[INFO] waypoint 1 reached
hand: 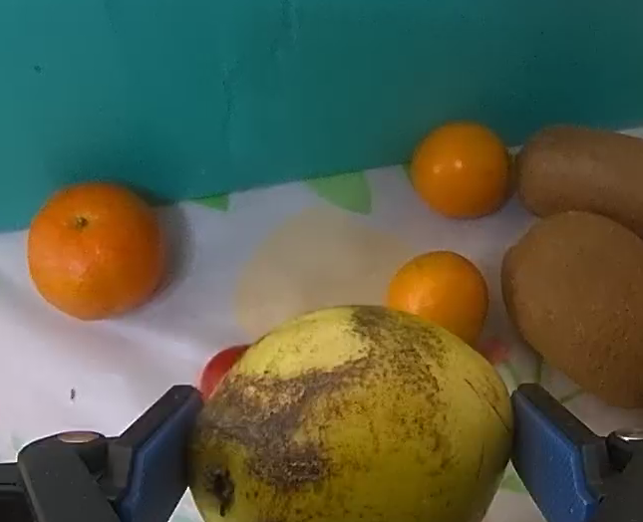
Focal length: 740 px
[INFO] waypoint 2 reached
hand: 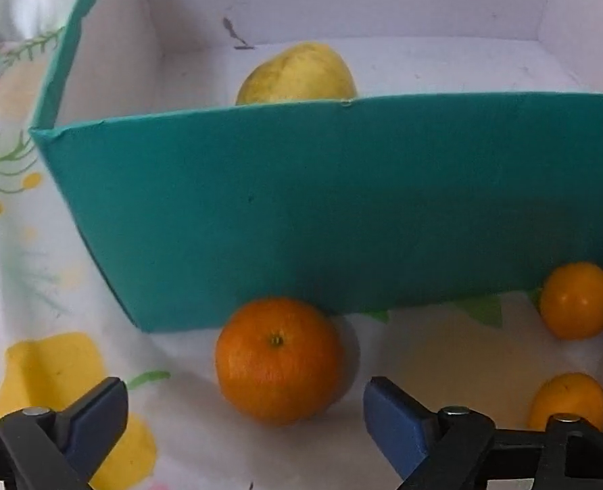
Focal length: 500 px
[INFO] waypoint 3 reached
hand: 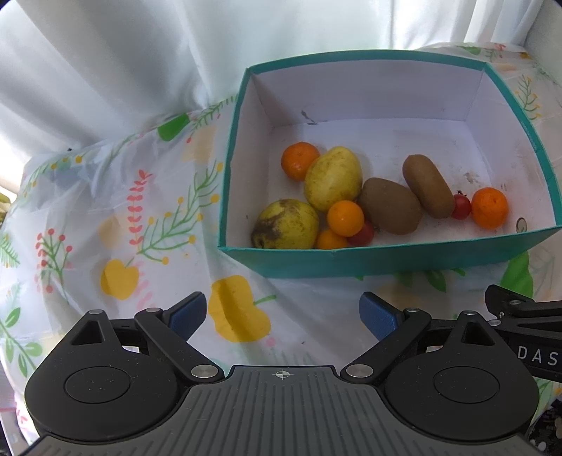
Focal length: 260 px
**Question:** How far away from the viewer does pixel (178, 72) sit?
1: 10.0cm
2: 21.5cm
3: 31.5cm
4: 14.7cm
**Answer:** 3

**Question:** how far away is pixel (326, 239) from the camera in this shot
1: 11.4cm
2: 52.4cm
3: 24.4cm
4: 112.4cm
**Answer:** 3

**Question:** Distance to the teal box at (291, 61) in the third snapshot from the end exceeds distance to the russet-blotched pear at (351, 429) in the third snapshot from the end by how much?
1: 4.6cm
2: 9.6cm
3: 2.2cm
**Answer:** 2

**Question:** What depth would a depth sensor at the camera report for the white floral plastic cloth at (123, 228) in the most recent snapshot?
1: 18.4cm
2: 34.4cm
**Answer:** 2

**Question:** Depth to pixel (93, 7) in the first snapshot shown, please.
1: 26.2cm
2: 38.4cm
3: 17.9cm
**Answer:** 3

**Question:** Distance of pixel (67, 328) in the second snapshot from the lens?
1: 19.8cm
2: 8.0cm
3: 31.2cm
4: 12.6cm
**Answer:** 1

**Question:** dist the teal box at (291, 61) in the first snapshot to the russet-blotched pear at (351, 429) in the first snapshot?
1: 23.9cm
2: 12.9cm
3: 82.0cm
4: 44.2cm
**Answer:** 2

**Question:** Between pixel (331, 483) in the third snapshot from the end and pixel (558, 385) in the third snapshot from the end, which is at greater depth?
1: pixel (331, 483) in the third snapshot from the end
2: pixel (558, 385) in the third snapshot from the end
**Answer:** 2

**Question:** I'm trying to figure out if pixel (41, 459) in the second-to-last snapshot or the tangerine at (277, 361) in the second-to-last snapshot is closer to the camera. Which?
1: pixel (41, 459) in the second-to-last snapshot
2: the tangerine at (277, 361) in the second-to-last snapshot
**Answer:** 1

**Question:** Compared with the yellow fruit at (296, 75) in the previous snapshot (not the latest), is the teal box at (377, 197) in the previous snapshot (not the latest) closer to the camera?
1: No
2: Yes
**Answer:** 2

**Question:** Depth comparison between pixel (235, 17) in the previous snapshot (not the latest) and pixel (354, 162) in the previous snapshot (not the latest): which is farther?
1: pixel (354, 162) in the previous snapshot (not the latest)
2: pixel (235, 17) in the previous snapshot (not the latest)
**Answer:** 2

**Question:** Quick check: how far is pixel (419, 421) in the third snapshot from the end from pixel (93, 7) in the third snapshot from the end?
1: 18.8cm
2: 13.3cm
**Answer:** 2

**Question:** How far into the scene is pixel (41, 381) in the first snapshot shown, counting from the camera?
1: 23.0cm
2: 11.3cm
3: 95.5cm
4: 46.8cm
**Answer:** 1

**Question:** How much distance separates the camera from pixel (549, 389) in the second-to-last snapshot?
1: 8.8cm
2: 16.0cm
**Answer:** 2

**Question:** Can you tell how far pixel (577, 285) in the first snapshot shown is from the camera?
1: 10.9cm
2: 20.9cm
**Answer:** 2

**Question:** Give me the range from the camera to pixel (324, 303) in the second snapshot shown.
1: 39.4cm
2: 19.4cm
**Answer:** 2

